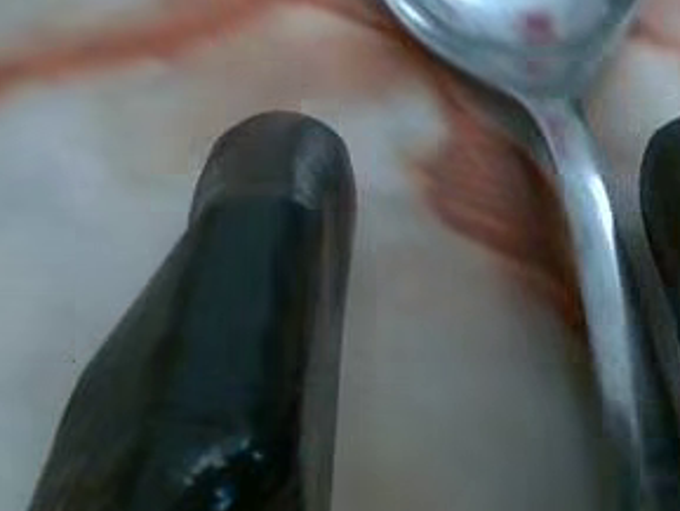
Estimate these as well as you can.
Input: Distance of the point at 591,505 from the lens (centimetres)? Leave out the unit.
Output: 9.5
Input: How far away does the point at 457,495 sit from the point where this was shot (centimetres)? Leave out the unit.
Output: 9.9
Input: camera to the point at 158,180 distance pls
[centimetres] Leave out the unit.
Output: 12.4
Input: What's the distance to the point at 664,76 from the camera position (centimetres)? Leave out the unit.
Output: 11.6
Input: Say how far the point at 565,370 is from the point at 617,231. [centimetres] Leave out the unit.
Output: 1.7
